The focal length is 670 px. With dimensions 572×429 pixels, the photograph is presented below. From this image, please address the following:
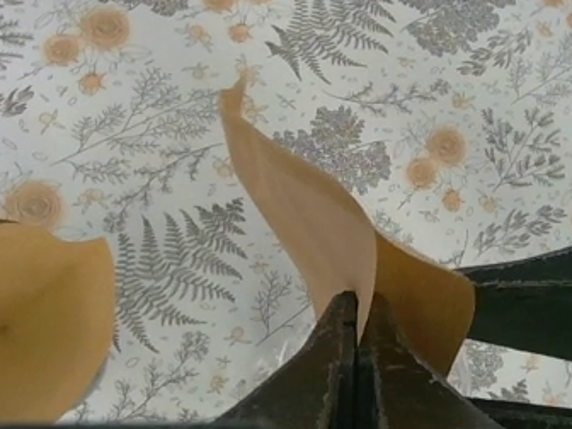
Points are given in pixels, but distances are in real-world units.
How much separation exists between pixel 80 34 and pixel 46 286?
13.01 inches

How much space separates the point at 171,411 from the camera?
52.3 cm

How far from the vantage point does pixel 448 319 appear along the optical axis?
15.0 cm

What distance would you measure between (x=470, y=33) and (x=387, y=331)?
2.036 ft

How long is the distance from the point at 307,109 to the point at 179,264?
0.602 feet

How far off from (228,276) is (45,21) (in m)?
0.271

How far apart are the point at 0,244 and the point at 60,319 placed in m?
0.052

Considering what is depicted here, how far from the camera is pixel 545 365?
585mm

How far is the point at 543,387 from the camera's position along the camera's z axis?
57.8 centimetres

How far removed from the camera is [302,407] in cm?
8.5

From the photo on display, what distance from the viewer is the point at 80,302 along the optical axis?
0.327 meters

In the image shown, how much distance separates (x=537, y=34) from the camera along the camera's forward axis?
693 millimetres

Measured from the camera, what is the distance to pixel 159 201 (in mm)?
569

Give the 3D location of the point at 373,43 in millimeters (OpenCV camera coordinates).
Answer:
(87, -168, 651)

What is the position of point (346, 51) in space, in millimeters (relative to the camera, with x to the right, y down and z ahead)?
(59, -157, 643)

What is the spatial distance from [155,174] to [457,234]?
0.897 ft

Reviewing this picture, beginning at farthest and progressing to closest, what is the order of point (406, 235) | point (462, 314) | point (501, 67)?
1. point (501, 67)
2. point (406, 235)
3. point (462, 314)

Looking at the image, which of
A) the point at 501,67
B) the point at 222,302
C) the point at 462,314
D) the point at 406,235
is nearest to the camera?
the point at 462,314

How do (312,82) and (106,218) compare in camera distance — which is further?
(312,82)

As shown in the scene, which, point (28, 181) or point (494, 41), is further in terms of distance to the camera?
point (494, 41)

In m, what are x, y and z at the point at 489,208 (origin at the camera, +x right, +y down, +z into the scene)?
(0.195, -0.006, 0.622)

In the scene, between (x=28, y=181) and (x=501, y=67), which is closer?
(x=28, y=181)

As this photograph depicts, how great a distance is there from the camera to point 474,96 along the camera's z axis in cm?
65.5
